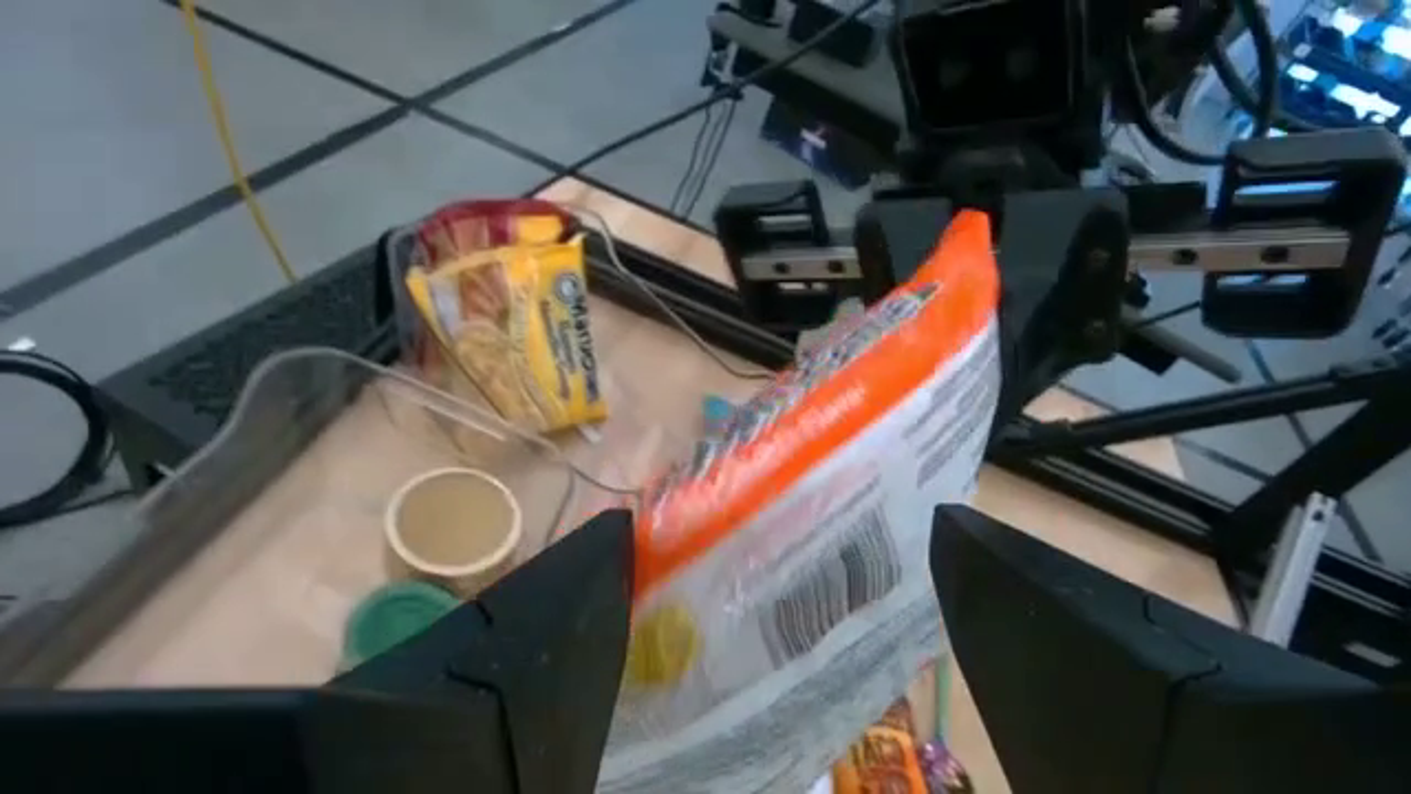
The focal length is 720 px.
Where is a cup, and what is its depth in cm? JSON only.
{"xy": [453, 519], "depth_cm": 31.9}
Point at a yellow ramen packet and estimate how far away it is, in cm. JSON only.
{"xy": [501, 298], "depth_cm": 45.5}
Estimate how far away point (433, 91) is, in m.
2.539
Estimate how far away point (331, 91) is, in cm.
233.6
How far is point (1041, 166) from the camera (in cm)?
20.8
